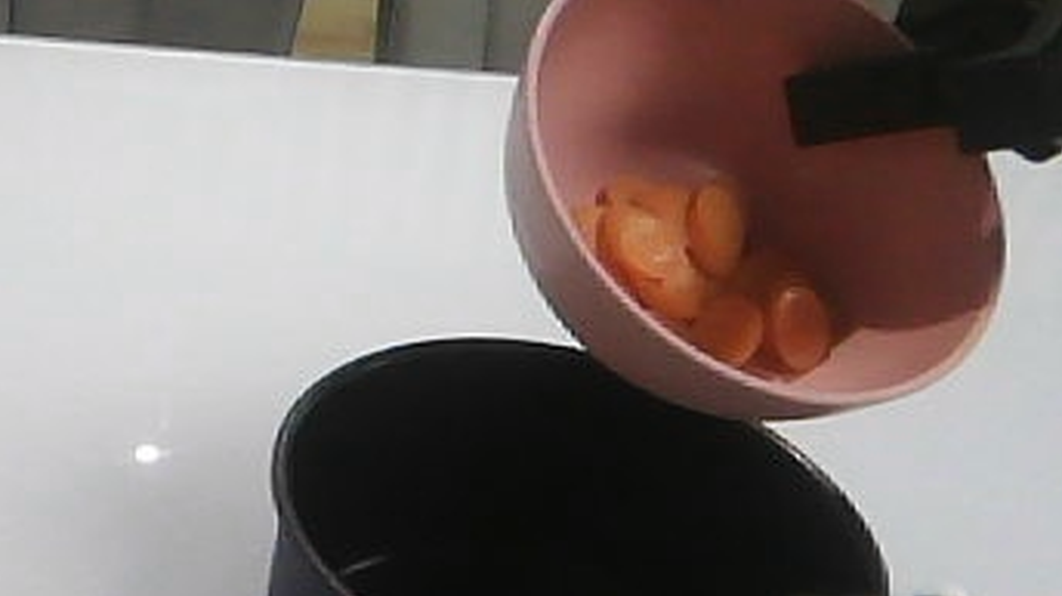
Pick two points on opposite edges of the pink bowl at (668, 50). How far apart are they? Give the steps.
True span ≈ 12.9 cm
Edges: (507, 180), (989, 180)
Span in the image = 989 − 507 = 482 px
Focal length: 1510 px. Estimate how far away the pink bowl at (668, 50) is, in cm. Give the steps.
Depth = focal length × true span / span in the image = 1510 × 12.9 / 482 = 40.4 cm
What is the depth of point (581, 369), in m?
0.477
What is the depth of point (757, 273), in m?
0.420
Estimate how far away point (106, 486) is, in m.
0.533
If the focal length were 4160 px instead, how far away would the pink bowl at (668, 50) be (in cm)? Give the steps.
Depth = focal length × true span / span in the image = 4160 × 12.9 / 482 = 111.3 cm
